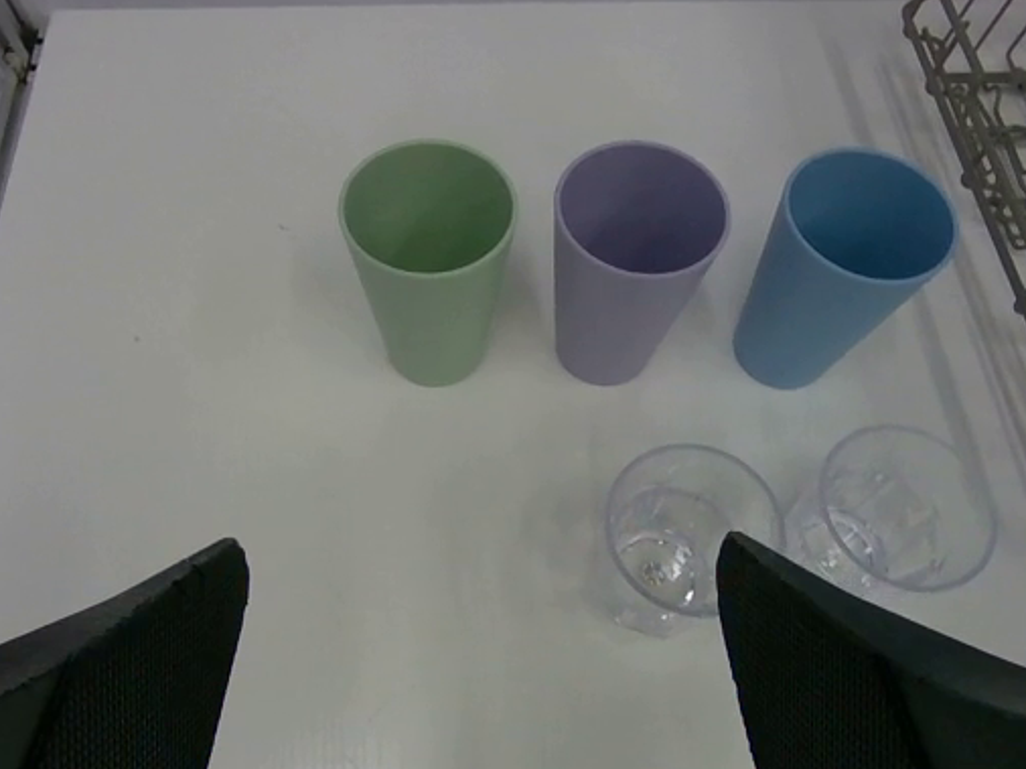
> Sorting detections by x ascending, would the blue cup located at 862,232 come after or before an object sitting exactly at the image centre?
after
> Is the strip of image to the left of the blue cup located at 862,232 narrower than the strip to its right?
no
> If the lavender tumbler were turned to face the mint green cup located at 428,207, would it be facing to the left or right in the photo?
left
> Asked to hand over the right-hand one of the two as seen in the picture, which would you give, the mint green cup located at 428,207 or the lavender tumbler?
the lavender tumbler
